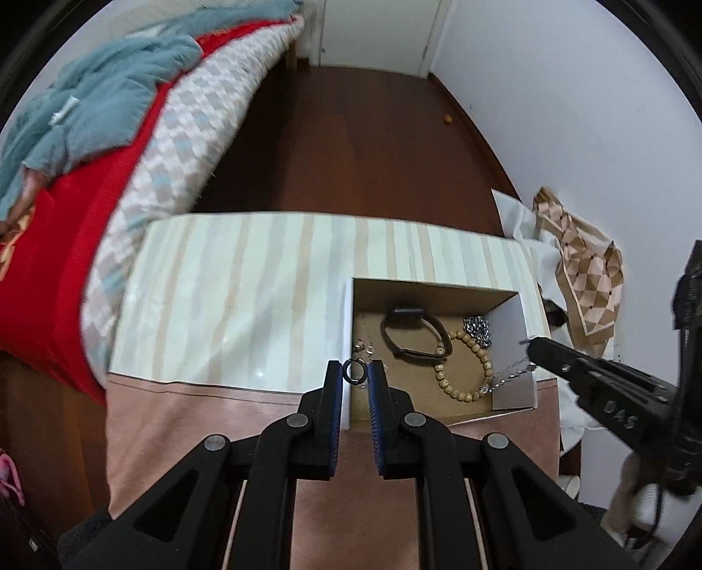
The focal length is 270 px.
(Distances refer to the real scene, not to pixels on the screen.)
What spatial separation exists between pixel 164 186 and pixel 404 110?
4.764ft

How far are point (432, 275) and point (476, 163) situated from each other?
119.7 cm

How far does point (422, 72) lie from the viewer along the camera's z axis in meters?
1.540

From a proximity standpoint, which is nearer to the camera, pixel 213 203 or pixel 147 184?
pixel 147 184

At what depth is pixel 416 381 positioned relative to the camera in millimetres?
260

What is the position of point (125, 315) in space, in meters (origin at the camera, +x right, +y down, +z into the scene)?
(-0.274, 0.022, 0.237)

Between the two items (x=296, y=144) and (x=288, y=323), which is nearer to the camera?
(x=288, y=323)

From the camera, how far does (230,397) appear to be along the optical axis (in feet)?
0.752

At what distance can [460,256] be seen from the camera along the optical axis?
331 mm

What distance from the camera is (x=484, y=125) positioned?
1.123m

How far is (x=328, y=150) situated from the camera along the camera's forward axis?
1023 mm

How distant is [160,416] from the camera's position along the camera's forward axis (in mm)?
199

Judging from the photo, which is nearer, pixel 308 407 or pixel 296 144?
pixel 308 407

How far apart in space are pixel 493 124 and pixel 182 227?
145.8 centimetres

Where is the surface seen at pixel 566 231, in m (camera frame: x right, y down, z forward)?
(0.692, -0.216, 0.652)

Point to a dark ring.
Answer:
(354, 373)

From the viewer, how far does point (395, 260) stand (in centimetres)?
31.3

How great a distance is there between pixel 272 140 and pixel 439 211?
0.781 meters
